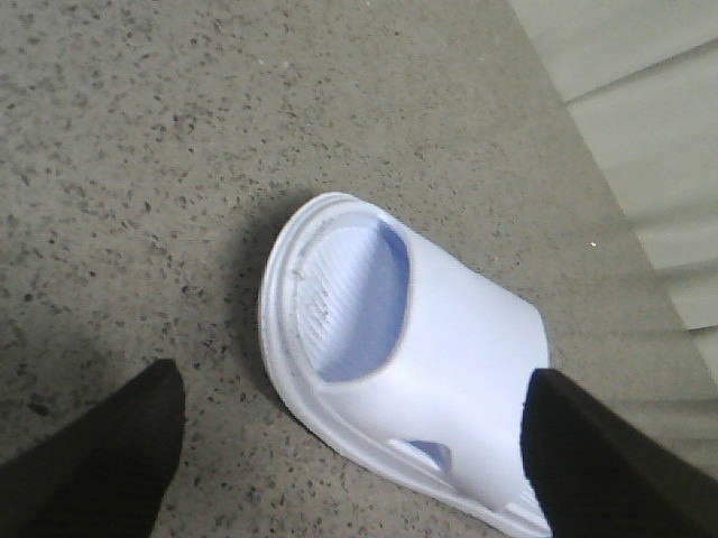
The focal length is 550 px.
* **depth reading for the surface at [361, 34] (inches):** 11.2
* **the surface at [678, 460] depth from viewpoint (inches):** 3.2
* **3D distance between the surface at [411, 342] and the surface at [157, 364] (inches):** 4.1
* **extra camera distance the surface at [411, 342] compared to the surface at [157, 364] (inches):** 3.4
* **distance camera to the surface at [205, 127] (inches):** 7.8
